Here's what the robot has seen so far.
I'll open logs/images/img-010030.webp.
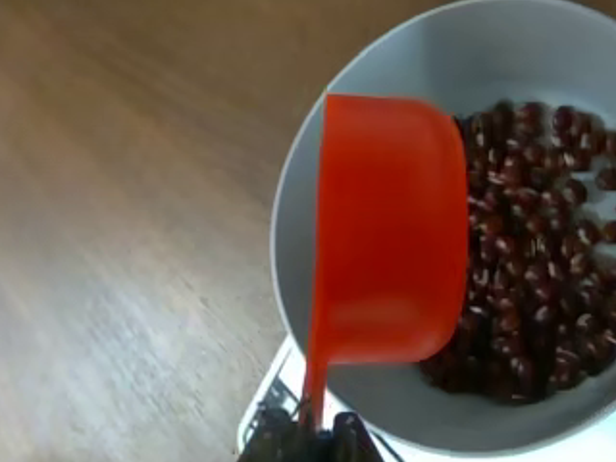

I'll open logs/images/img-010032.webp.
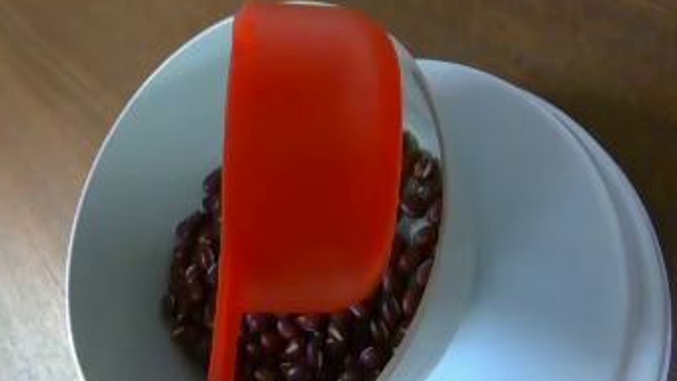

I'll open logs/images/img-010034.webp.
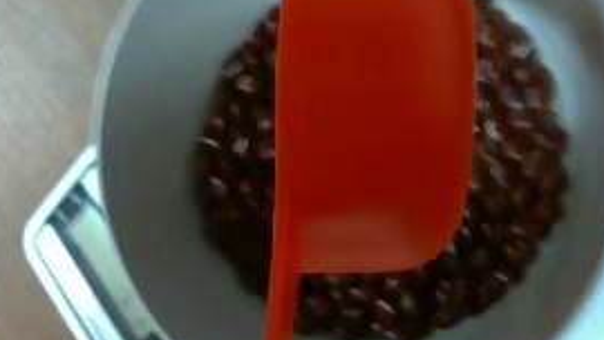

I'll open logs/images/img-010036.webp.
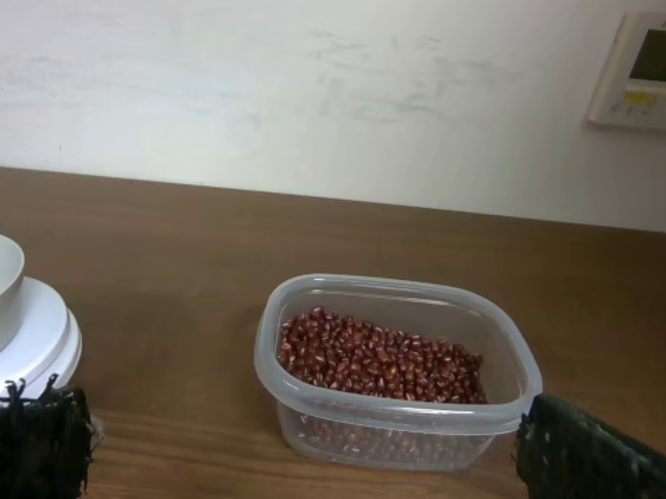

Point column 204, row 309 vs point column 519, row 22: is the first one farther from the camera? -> No
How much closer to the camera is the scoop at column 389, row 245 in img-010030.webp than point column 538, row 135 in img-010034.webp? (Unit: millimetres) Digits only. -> 48
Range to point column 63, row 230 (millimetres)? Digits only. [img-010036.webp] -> 473
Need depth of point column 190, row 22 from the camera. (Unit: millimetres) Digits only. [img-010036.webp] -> 520
